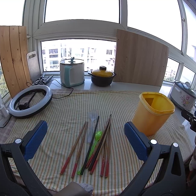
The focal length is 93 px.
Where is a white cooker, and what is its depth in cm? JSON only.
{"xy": [71, 72], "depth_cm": 53.4}
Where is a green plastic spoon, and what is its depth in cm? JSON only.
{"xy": [95, 143], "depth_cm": 27.4}
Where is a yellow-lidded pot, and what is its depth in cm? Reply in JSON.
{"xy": [102, 77], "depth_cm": 56.5}
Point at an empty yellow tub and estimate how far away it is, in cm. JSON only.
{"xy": [153, 113], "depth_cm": 20.4}
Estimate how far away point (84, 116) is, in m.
0.378
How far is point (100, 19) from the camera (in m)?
0.512
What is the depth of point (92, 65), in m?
0.753
